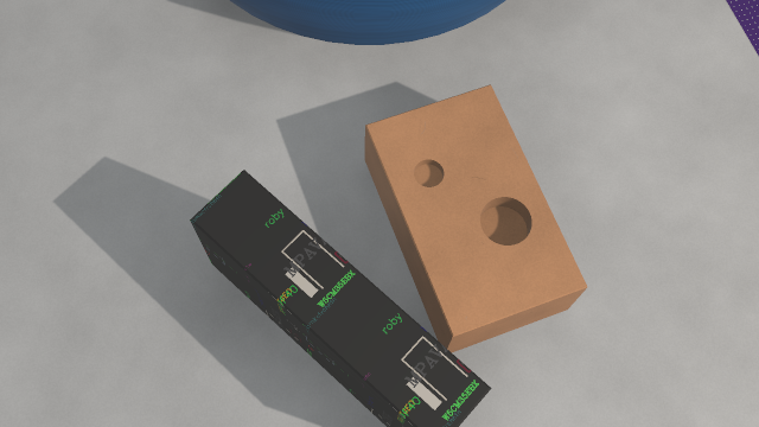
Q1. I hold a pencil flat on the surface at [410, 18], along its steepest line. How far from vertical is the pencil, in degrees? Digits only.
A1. 14

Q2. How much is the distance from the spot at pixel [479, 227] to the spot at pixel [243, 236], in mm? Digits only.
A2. 95

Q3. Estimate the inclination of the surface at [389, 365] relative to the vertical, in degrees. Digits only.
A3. 90

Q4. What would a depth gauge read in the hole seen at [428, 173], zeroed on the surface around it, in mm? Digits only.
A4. 5

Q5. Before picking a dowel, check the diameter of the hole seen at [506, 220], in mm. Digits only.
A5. 21

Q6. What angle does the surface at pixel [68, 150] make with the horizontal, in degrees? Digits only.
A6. 0

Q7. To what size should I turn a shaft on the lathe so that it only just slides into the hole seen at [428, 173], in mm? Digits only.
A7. 13

